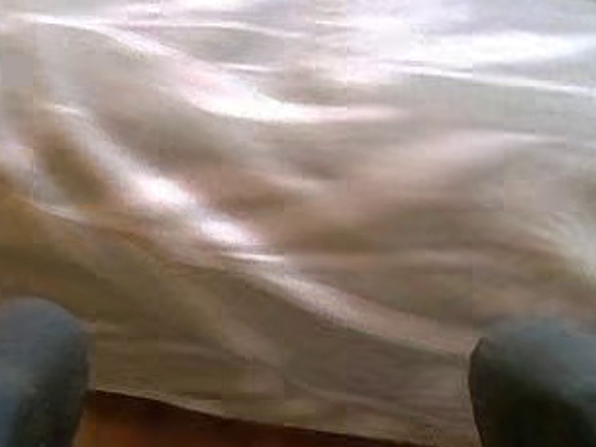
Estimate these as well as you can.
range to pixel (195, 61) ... 30.3cm
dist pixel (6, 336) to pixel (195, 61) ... 23.2cm
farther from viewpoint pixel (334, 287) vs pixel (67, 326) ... pixel (334, 287)
